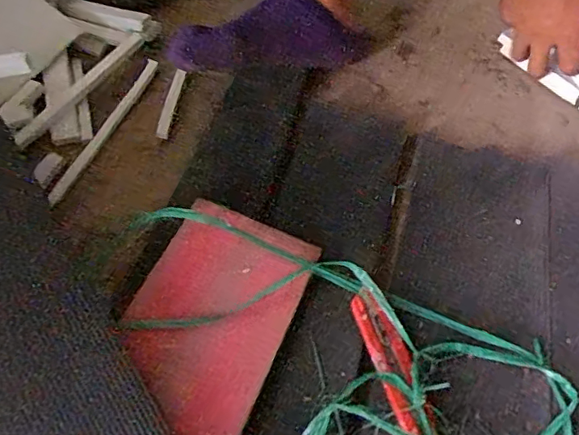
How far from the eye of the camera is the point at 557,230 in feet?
1.81

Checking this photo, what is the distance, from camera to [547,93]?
61.6cm

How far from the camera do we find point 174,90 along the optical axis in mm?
584

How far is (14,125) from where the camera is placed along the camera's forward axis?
1.729 ft

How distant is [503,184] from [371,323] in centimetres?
26.1

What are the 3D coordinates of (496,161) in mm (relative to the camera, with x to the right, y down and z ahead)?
(242, -66, 599)

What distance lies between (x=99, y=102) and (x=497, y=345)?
0.47 meters

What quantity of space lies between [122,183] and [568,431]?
1.476 ft

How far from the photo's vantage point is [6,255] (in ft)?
1.59

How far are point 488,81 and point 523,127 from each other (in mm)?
73

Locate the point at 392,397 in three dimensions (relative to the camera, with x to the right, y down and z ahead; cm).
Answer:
(8.0, 13.7, 41.5)

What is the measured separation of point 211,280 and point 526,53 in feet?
1.43

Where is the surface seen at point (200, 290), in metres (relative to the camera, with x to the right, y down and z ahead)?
(-0.075, 0.061, 0.461)

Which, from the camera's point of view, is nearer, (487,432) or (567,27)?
(487,432)

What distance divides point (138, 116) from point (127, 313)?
0.747 feet

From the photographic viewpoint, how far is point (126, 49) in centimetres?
60.0

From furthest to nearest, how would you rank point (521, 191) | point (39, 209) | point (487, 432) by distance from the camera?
point (521, 191) > point (39, 209) > point (487, 432)

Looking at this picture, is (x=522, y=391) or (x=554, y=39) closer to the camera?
(x=522, y=391)

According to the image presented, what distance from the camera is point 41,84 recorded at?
56.6cm

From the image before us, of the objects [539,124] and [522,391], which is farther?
[539,124]

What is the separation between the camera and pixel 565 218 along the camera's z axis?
556 mm

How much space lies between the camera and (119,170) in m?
0.54

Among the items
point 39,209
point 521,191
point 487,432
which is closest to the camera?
point 487,432
